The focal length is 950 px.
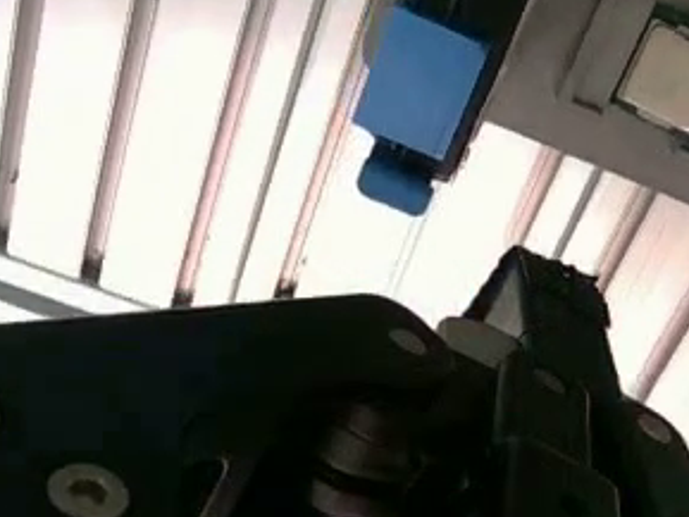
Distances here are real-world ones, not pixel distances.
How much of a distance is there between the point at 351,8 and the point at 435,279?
11.2cm

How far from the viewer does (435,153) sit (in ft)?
0.672

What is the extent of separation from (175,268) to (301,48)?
11.0 cm

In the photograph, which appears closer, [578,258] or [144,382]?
[144,382]

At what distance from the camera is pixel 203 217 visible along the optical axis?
408 mm

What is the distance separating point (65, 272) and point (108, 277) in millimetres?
19

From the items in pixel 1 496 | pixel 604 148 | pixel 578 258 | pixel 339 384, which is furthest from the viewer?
pixel 578 258

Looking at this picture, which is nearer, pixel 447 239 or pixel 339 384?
pixel 339 384

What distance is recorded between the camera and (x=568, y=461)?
97 mm

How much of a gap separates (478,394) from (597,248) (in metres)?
0.274

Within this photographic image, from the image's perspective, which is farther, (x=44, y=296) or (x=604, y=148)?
(x=44, y=296)

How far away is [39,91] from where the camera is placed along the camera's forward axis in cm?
39.4

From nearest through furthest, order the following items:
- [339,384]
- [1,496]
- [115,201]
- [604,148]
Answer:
[1,496] → [339,384] → [604,148] → [115,201]

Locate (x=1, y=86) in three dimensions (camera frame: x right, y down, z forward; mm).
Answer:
(-131, -65, 397)

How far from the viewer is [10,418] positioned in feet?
0.261

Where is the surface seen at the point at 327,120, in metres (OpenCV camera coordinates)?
(-0.005, -0.052, 0.377)

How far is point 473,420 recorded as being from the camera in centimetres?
11.2

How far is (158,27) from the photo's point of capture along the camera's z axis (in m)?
0.375

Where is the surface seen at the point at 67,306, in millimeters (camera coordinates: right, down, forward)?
(-119, 22, 434)

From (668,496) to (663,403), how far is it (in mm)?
314

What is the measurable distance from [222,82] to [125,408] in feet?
1.000

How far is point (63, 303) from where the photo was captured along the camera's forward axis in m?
0.435

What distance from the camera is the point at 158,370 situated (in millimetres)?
92
